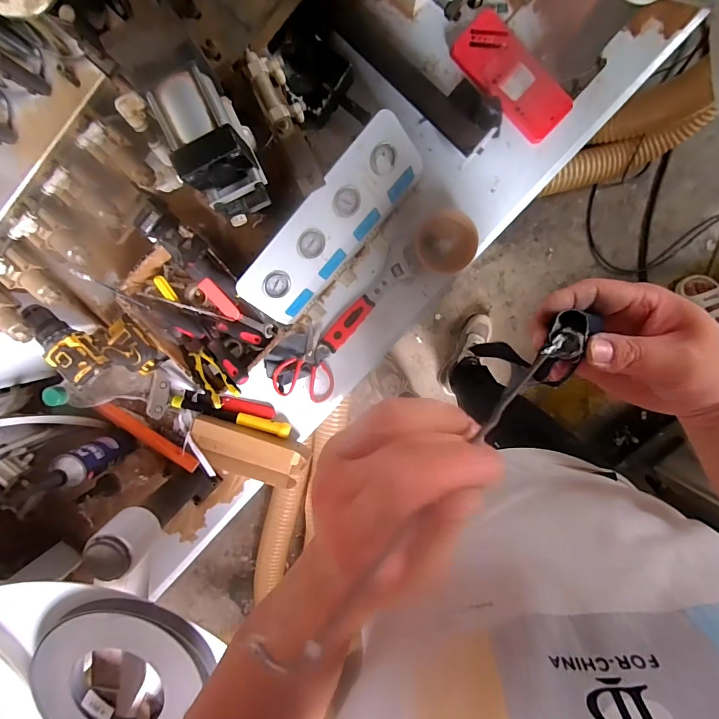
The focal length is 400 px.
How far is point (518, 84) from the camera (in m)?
0.702
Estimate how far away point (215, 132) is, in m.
0.422
